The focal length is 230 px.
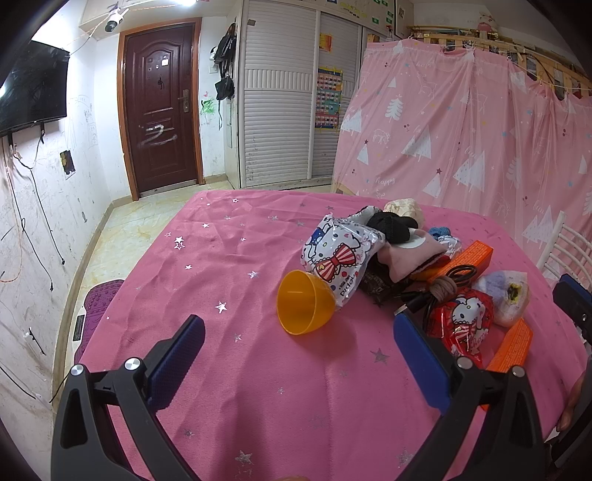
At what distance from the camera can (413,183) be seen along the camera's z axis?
1.239 meters

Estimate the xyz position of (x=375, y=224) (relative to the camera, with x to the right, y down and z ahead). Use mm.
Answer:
(60, -22, 169)

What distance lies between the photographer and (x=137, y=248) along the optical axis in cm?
141.0

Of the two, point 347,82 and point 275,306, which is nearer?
point 275,306

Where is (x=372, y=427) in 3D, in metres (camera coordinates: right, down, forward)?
(0.042, 0.098, 0.094)

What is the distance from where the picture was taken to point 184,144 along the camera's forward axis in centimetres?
211.8

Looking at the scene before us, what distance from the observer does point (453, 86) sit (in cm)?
80.7

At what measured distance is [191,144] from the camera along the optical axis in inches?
85.04

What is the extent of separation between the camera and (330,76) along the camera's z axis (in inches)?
71.12

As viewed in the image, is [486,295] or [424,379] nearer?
[424,379]

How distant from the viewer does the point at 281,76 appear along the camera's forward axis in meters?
1.599

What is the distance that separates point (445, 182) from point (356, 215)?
124.4 centimetres

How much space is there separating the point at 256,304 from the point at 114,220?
2.443 meters

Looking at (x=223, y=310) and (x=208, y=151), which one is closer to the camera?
(x=223, y=310)

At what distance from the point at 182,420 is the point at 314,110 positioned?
2395 mm

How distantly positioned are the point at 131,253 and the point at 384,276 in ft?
5.786

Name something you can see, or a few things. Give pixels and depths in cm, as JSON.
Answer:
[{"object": "white cartoon-cat wrapper", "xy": [335, 259], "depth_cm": 16.4}, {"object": "orange plastic cup", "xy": [303, 313], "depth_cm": 15.8}, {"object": "red cartoon-cat packet", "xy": [464, 322], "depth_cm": 11.9}, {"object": "desk", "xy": [229, 370], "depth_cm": 12.2}, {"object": "cream wad", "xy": [403, 208], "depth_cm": 25.7}, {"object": "long orange box", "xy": [470, 257], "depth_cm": 16.7}]

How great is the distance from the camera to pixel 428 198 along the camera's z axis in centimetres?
116.7
